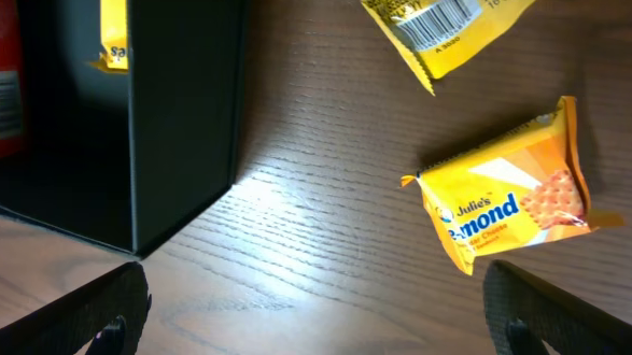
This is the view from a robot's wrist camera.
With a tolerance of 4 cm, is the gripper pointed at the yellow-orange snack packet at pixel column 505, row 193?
Nope

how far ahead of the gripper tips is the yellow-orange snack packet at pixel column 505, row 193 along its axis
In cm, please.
5.8 cm

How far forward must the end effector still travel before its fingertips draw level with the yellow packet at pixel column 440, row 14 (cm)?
6.4 cm

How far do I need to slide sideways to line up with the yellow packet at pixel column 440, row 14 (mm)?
Right 47 mm

